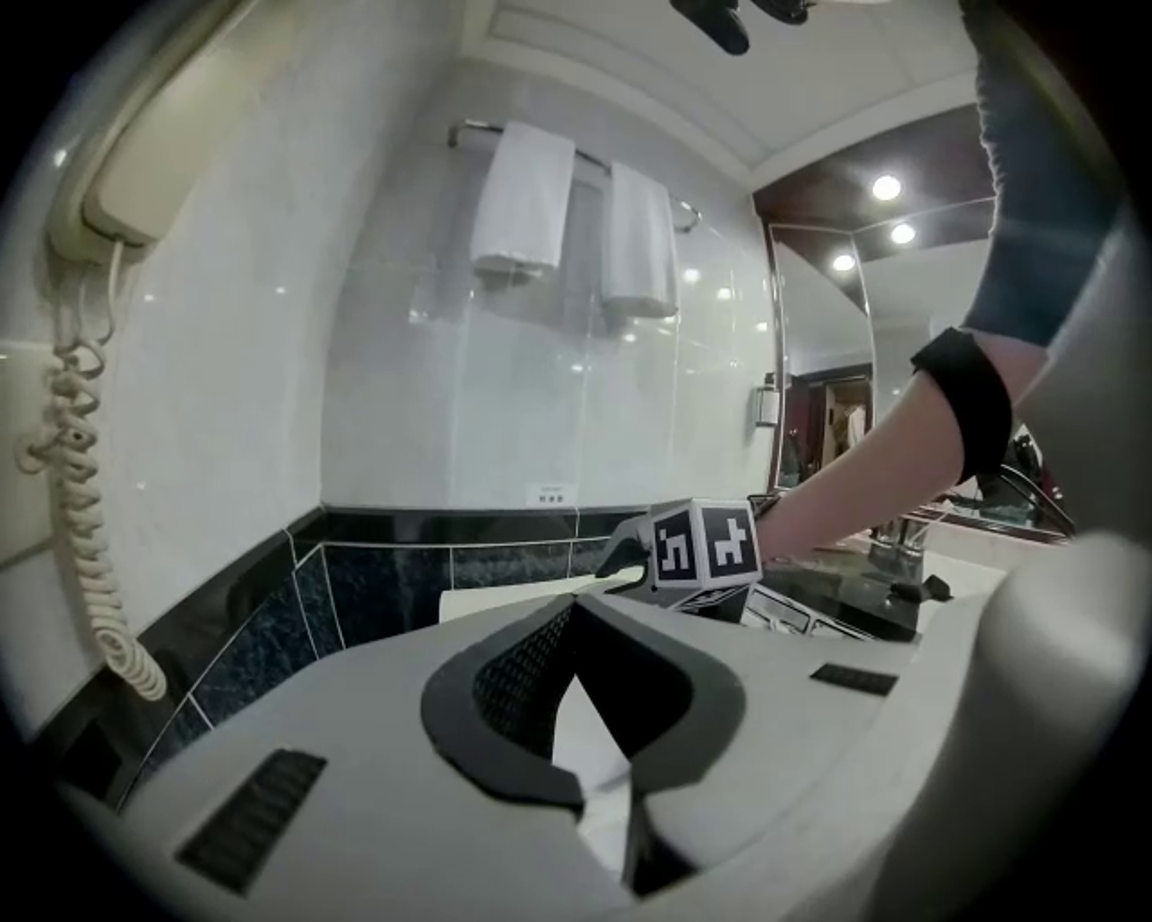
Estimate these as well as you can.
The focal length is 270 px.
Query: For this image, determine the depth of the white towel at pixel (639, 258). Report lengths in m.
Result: 0.42 metres
